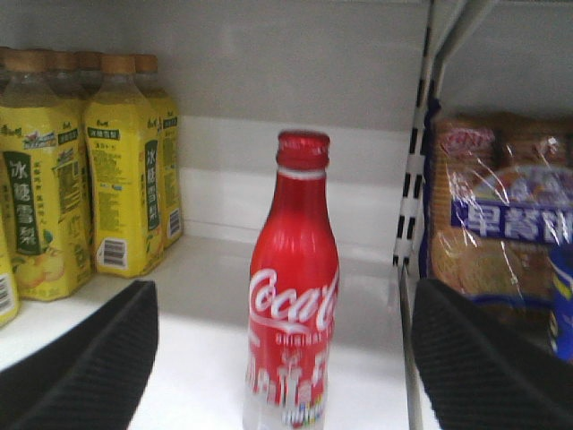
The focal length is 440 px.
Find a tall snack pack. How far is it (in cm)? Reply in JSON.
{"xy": [120, 118], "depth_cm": 40.5}
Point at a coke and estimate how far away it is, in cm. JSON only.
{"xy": [293, 287], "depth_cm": 23.6}
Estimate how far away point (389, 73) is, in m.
0.47
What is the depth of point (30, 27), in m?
0.54
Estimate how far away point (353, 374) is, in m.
0.34
